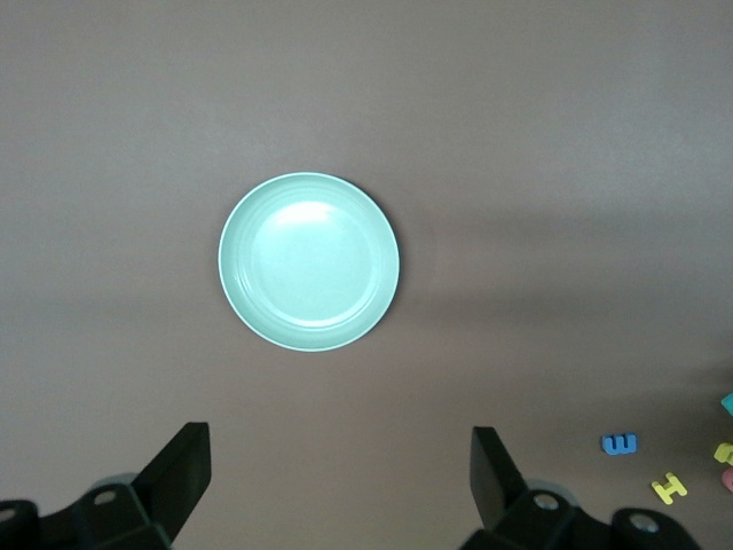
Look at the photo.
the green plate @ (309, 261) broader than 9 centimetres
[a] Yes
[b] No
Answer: a
